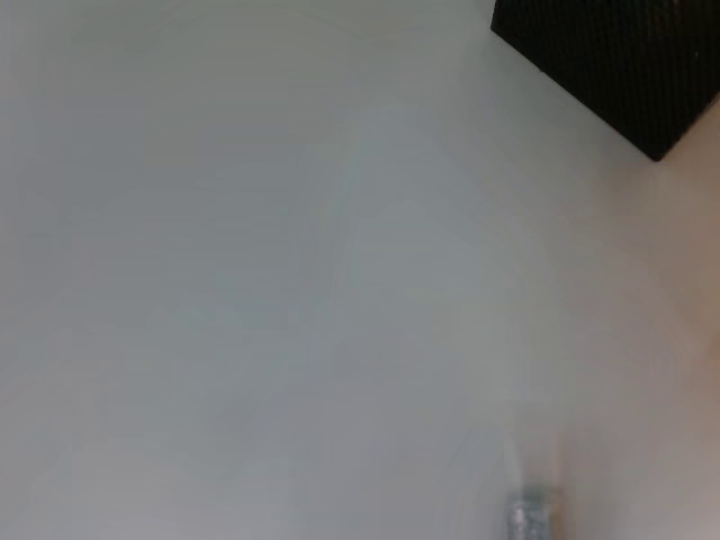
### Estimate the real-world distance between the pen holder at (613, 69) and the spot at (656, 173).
0.038 m

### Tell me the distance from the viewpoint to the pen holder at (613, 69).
0.197 m

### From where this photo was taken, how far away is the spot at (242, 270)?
0.211 m

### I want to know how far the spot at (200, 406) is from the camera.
0.201 m

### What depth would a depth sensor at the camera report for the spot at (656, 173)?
0.215 m

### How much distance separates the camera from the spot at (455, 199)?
0.215 m

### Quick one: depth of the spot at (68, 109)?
0.227 m

